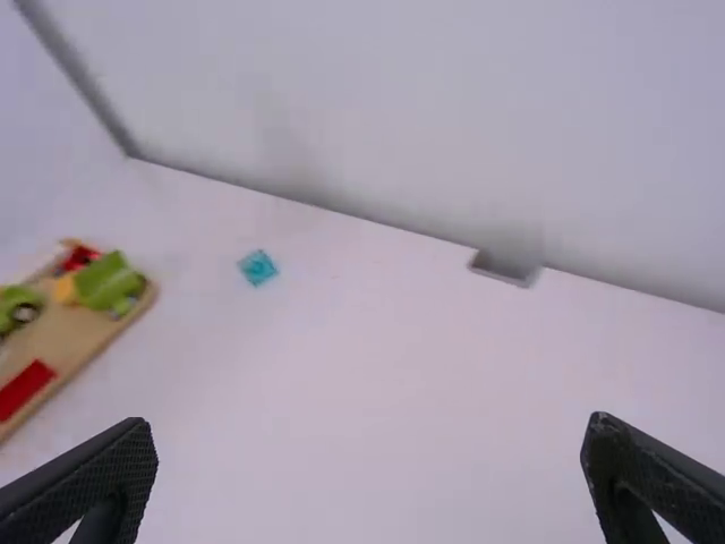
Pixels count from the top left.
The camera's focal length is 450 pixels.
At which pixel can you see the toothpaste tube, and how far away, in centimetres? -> There isn't a toothpaste tube in this view.
